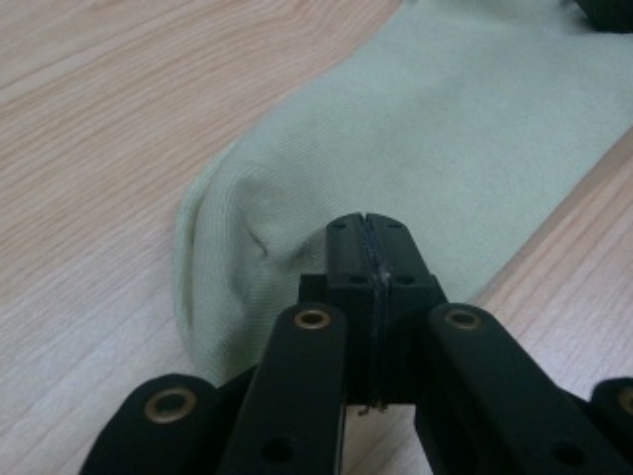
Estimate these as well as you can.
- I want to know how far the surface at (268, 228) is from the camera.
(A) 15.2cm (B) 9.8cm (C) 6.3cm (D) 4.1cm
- (B) 9.8cm
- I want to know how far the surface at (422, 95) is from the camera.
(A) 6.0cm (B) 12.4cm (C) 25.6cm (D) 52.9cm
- (B) 12.4cm
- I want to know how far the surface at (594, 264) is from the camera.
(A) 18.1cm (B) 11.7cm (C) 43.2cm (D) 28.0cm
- (B) 11.7cm
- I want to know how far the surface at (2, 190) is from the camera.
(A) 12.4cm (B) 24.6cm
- (A) 12.4cm
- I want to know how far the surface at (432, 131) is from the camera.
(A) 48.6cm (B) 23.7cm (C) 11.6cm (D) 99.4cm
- (C) 11.6cm
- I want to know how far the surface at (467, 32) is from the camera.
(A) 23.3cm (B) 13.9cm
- (B) 13.9cm
